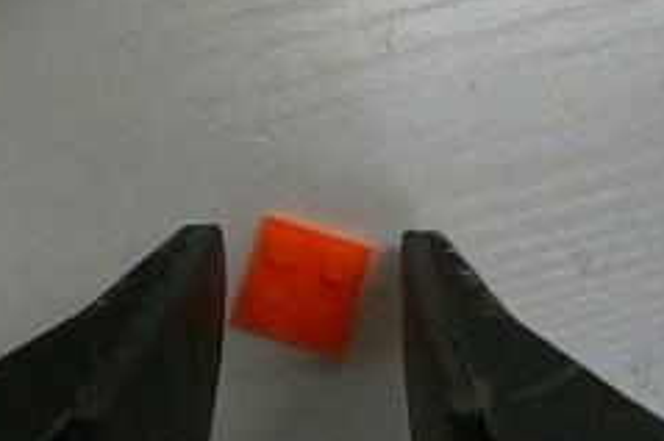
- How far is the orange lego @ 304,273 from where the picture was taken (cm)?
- 15.4 cm
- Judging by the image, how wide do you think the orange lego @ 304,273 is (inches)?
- 0.6 in
